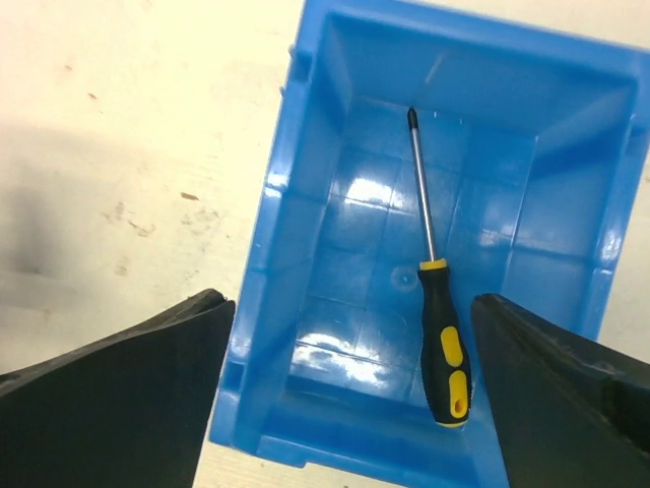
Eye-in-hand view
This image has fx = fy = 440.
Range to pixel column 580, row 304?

Maybe 18.0 cm.

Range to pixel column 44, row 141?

Maybe 32.2 cm.

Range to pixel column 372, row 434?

Maybe 27.0 cm.

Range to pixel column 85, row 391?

Maybe 7.4 cm.

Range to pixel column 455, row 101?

Maybe 25.1 cm.

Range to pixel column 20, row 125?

Maybe 32.4 cm.

